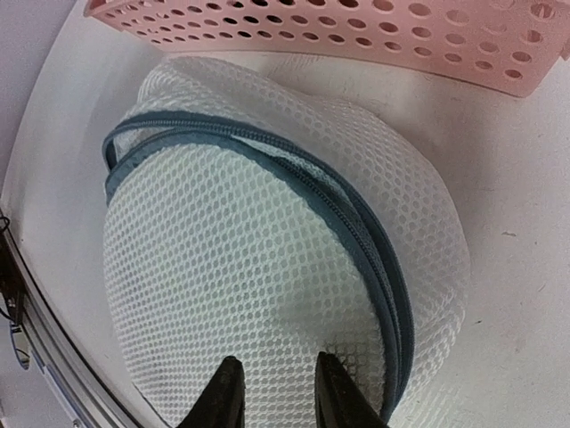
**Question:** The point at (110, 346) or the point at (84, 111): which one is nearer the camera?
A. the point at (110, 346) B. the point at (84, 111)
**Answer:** A

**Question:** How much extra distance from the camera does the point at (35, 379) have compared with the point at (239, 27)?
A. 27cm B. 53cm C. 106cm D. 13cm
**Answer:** D

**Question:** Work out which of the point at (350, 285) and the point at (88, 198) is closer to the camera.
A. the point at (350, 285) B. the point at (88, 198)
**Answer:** A

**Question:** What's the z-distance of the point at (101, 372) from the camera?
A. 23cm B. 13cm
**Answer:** A

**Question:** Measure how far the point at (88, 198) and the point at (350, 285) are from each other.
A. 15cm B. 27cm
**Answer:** B

